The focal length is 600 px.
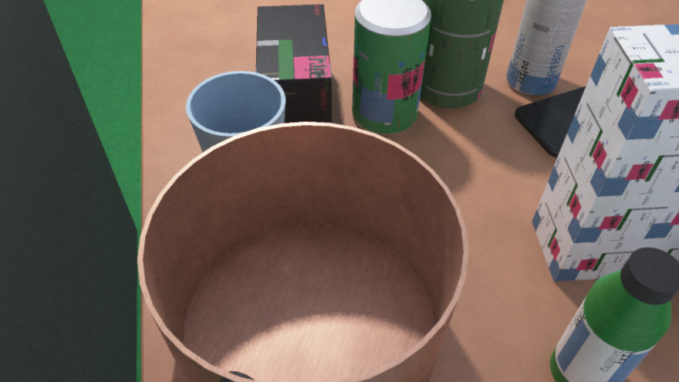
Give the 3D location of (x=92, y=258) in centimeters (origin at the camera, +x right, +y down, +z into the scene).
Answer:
(-48.7, 13.3, 119.0)

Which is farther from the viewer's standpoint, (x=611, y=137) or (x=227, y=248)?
(x=227, y=248)

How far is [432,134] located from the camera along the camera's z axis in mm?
594

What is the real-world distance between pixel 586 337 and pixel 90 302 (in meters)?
0.980

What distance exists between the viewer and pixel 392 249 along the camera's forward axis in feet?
1.633

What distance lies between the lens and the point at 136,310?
1509mm

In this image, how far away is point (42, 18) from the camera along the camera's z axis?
1.108m

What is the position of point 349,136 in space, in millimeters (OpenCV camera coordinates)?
(8, -39, 436)

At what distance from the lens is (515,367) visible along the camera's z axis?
436 millimetres

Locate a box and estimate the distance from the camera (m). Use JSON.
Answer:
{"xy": [296, 59], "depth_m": 0.548}

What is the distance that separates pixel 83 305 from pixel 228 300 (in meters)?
0.732

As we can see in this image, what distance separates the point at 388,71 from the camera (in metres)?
0.530

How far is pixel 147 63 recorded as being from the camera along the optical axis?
664 millimetres

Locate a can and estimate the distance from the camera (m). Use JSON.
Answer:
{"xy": [389, 62], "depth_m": 0.522}

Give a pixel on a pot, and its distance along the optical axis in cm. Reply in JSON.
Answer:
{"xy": [304, 260], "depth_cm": 49.0}

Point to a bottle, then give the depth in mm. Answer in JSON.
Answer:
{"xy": [619, 321], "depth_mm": 350}

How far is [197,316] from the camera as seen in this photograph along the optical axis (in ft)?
1.496

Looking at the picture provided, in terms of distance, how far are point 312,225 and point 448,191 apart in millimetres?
156

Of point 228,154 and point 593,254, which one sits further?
point 593,254

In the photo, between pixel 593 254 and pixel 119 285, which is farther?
pixel 119 285

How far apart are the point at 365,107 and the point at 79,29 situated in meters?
2.072
